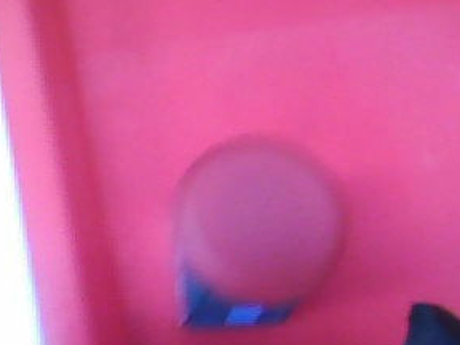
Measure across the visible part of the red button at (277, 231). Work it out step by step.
Physical size ≈ 3.7 cm
Edges: (173, 236), (343, 228)
Size in the image = √((343 - 173)² + (236 - 228)²) = 170 px
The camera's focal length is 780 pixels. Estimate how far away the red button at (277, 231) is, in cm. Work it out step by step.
Depth = focal length × physical size / size in the image = 780 × 3.7 / 170 = 17.0 cm
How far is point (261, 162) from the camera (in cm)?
17.3
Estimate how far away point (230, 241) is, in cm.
16.8
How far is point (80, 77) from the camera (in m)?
0.26
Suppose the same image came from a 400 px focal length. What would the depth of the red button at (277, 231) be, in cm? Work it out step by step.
Depth = focal length × physical size / size in the image = 400 × 3.7 / 170 = 8.7 cm
